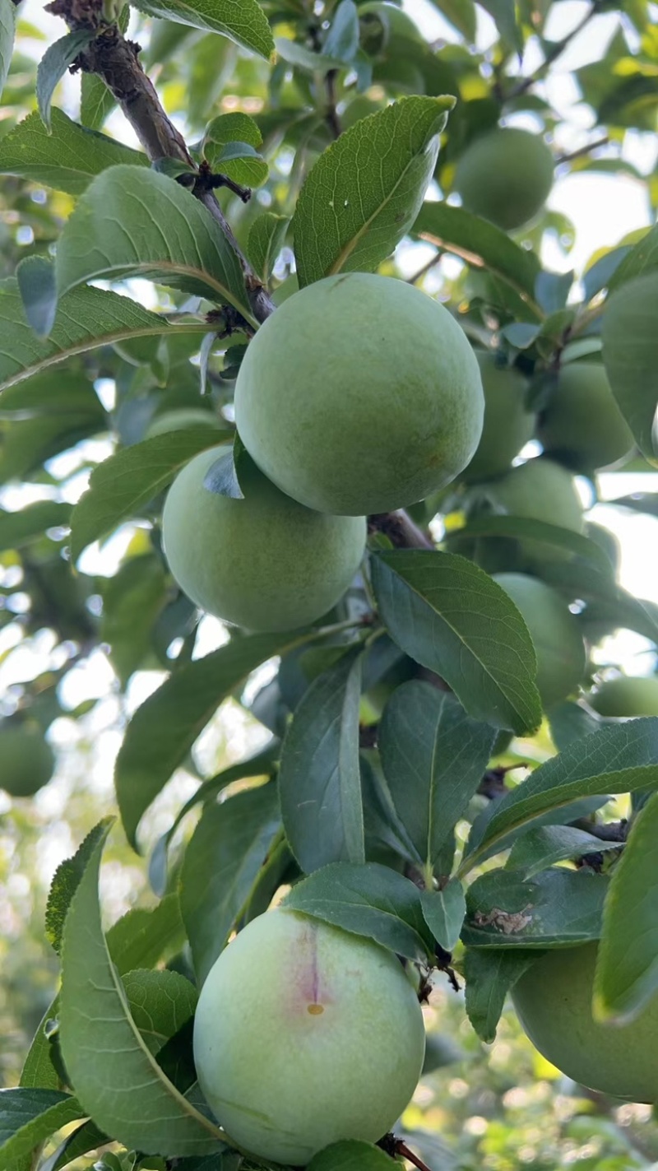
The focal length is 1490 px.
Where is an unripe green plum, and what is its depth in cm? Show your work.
Position in the image: (307, 1037)
Edges: (300, 915), (309, 1159)
Span in pixels = sqrt((309 - 300)**2 + (1159 - 915)**2) = 244 px
Real span ~ 4.4 cm
Depth = focal length * real span / span in pixels = 1490 * 4.4 / 244 = 26.9 cm
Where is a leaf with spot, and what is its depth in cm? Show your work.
Position in the image: (368, 188)
Edges: (300, 285), (433, 97)
Span in pixels = sqrt((433 - 300)**2 + (285 - 97)**2) = 230 px
Real span ~ 4.7 cm
Depth = focal length * real span / span in pixels = 1490 * 4.7 / 230 = 30.4 cm
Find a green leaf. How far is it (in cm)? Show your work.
Position in the image: (116, 1043)
Edges: (79, 885), (160, 1154)
Span in pixels = sqrt((160 - 79)**2 + (1154 - 885)**2) = 281 px
Real span ~ 5.0 cm
Depth = focal length * real span / span in pixels = 1490 * 5.0 / 281 = 26.5 cm
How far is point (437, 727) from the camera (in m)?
0.344
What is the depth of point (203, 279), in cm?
31.7
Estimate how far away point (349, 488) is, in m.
0.295
